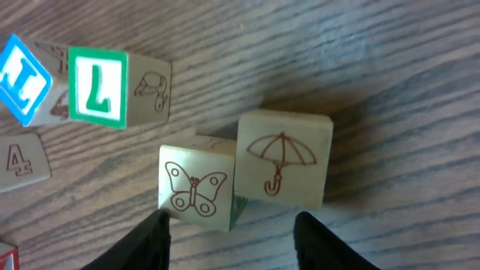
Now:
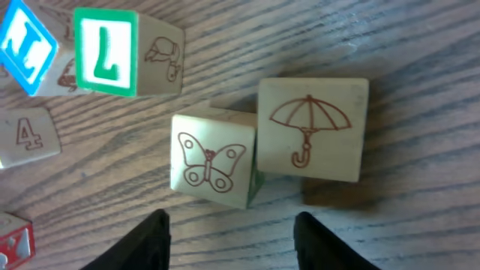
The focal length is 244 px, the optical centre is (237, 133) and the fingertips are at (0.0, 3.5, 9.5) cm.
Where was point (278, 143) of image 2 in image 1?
[254, 173]
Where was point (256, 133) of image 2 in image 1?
[235, 163]
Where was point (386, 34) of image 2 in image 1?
[351, 70]
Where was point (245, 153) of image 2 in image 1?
[226, 180]
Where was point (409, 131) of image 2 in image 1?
[374, 155]
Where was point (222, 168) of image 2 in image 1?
[206, 193]
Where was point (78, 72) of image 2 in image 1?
[71, 105]
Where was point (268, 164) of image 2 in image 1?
[245, 191]
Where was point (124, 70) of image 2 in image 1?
[114, 103]
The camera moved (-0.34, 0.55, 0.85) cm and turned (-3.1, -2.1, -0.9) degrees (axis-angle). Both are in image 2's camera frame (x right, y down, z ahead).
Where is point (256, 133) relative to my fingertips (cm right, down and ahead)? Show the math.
In image 1: (235, 163)
Lens distortion: small
Corrected for the turn = (235, 163) rotated by (3.1, 2.1, 0.9) degrees = (244, 150)
Parallax in y = 150 - 133 = 17 px
Pixels from centre = 150 - 133 = 17 px
Depth = (focal length · move down - pixels from centre · move ahead) / parallax = (244 · 0.55 - 17 · 0.85) / 17 = (134.2 - 14.45) / 17 = 119.75 / 17 = 7.0 cm
Right of the camera = (x - centre x) · depth / focal length = (256 - 237) · 7.0 / 244 = 0.5 cm
Down from the camera = (y - centre y) · depth / focal length = (133 - 133) · 7.0 / 244 = 0.0 cm
Offset = (right, down, depth) - fingertips = (0.5, 0.0, 7.0) - (0.0, 3.5, 9.5) = (0.5, -3.5, -2.5) cm
Between the fingers? no
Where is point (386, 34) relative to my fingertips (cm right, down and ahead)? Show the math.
In image 1: (351, 70)
Lens distortion: small
Corrected for the turn = (351, 70) rotated by (3.1, 2.1, 0.9) degrees = (365, 56)
Parallax in y = 56 - 34 = 22 px
Pixels from centre = 56 - 133 = -77 px
Depth = (focal length · move down - pixels from centre · move ahead) / parallax = (244 · 0.55 - (-77) · 0.85) / 22 = (134.2 - (-65.45)) / 22 = 199.65 / 22 = 9.1 cm
Right of the camera = (x - centre x) · depth / focal length = (386 - 237) · 9.1 / 244 = 5.6 cm
Down from the camera = (y - centre y) · depth / focal length = (34 - 133) · 9.1 / 244 = -3.7 cm
Offset = (right, down, depth) - fingertips = (5.6, -3.7, 9.1) - (0.0, 3.5, 9.5) = (5.6, -7.2, -0.4) cm
Between the fingers? no
